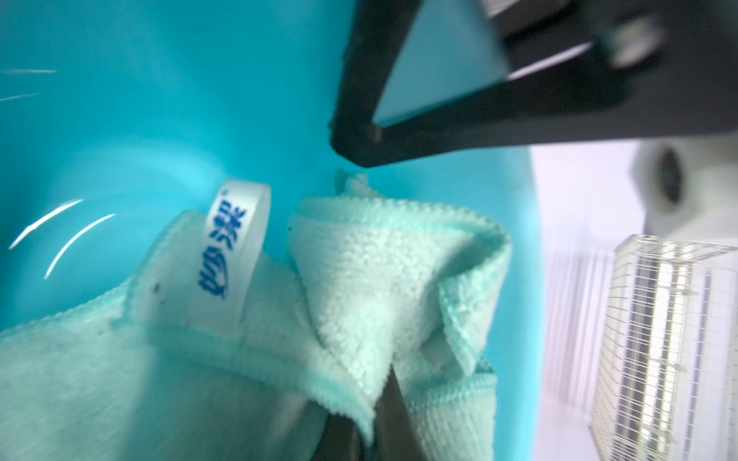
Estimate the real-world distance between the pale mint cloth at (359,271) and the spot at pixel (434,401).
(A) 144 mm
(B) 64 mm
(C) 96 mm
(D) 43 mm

(D)

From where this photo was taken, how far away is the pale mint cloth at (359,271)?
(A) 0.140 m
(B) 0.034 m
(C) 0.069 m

(C)

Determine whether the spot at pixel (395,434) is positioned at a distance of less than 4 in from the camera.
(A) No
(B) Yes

(B)

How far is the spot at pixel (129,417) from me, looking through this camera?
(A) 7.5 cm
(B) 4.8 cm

(A)

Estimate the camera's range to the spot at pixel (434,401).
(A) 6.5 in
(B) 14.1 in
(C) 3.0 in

(C)

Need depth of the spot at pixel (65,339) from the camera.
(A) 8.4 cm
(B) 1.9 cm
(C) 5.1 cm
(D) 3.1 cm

(A)

